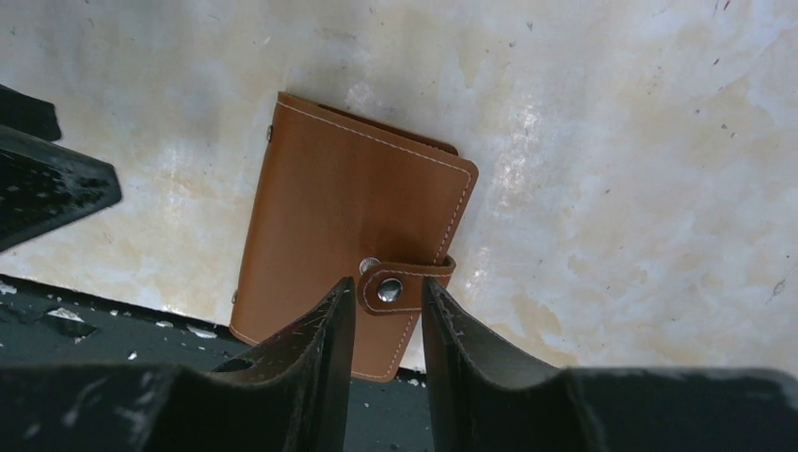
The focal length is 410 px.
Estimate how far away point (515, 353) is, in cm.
8.3
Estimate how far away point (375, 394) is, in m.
0.202
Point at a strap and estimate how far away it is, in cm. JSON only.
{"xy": [411, 273], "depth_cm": 15.5}
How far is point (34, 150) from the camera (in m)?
0.099
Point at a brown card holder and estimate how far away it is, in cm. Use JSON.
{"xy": [367, 185], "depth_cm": 15.2}
